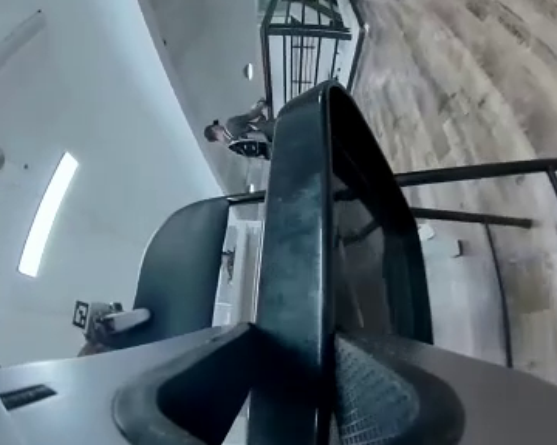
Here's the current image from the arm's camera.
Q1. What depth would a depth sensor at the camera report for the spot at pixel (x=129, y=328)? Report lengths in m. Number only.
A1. 0.41

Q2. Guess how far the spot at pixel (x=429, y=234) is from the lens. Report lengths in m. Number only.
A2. 0.91

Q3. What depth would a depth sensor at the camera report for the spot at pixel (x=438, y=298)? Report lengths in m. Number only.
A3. 0.82

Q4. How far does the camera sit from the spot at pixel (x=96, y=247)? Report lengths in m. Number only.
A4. 3.07

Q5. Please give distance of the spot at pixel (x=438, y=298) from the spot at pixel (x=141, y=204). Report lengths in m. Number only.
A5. 4.53

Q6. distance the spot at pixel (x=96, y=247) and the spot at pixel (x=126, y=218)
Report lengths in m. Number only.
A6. 0.74

